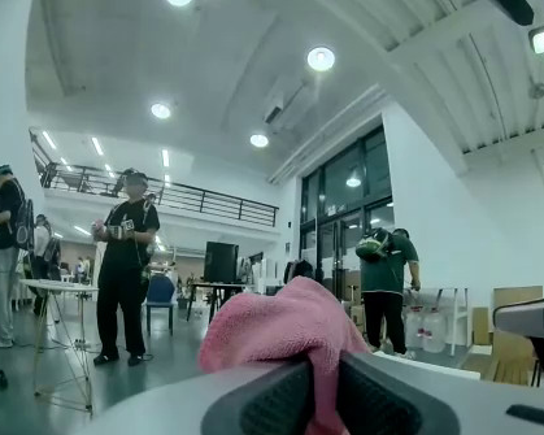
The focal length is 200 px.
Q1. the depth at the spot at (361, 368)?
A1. Roughly 0.065 m from the viewpoint.

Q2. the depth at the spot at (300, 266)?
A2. Roughly 4.703 m from the viewpoint.

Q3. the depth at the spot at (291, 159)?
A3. Roughly 5.844 m from the viewpoint.

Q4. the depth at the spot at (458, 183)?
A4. Roughly 2.137 m from the viewpoint.

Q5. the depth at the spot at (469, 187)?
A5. Roughly 1.991 m from the viewpoint.

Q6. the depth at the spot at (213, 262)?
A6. Roughly 2.231 m from the viewpoint.

